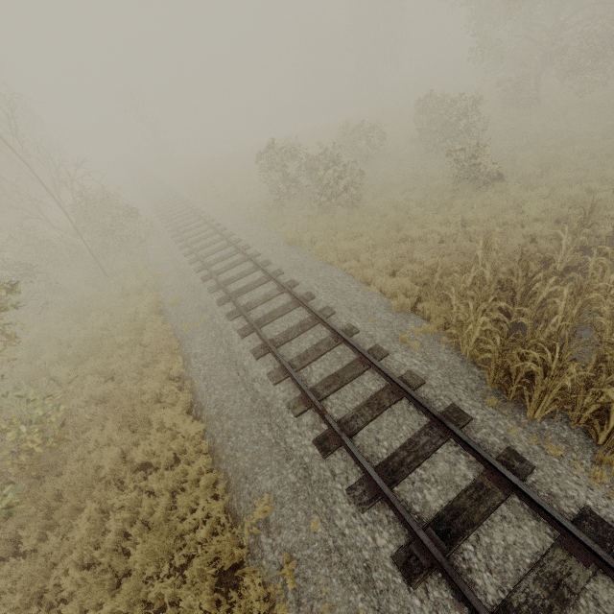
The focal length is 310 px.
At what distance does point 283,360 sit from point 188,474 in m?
3.11

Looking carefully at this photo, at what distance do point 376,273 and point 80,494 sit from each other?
9.18 m

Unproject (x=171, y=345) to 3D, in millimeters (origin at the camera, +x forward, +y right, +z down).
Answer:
(9312, -4118, 1179)

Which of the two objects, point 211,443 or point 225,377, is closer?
point 211,443

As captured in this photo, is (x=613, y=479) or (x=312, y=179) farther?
(x=312, y=179)

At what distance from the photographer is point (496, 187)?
12.6 metres

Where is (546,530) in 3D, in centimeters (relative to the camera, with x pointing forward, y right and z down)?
(407, 317, 296)

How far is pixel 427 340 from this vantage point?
7215 millimetres

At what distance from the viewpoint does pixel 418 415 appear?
568cm

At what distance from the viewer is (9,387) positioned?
9758mm

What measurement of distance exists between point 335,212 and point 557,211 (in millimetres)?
8652

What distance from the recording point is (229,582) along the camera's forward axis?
16.2 feet

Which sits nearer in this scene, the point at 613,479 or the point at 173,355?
the point at 613,479

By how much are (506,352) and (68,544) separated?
8578 mm

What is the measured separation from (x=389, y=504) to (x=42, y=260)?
781 inches

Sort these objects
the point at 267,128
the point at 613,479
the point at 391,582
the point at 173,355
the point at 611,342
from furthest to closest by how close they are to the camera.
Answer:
the point at 267,128 → the point at 173,355 → the point at 611,342 → the point at 613,479 → the point at 391,582

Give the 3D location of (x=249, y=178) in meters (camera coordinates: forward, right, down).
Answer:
(23.98, -4.46, -10.01)

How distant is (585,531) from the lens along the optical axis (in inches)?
155

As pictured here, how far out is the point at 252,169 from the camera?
2508 centimetres

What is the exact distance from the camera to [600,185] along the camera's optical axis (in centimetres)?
1092

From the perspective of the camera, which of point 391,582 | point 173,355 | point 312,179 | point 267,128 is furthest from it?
point 267,128
